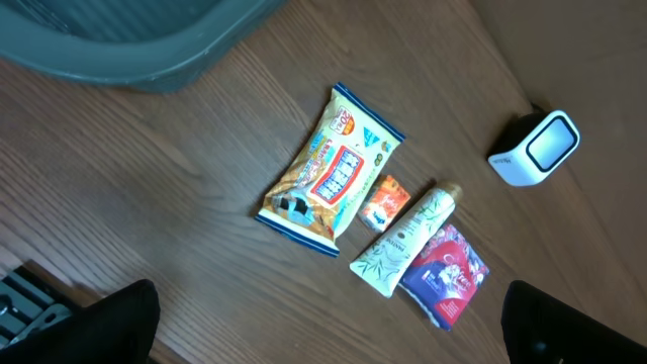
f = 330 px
Between the white barcode scanner and the orange packet, the tinier object in reality is the orange packet.
Horizontal move in the image needed to bring the white barcode scanner to the orange packet: left.
the on-screen vertical direction for getting the orange packet to the white barcode scanner is up
